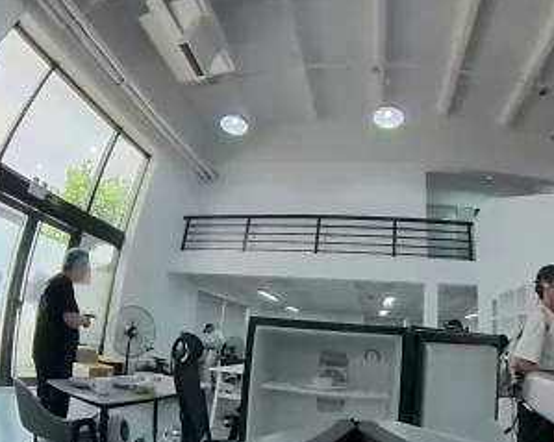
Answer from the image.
Now find how far the point at 419,180 is from the point at 477,137.
1. 0.89 meters
2. 1.63 meters
3. 0.48 meters
4. 3.00 meters
2
What's the length of the vector from the point at 369,74 to the point at 345,184?
1. 0.69 meters
2. 1.99 meters
3. 1.17 meters
4. 0.41 meters
2
depth of the point at 345,184
1. 3.14 meters
2. 1.89 meters
3. 5.21 meters
3
Tell me which of the point at 208,289 and the point at 477,137 sits nearer to the lens.
1. the point at 477,137
2. the point at 208,289
1
please estimate depth for the point at 419,180
1. 4.78 meters
2. 3.20 meters
3. 1.43 meters
4. 2.14 meters
1
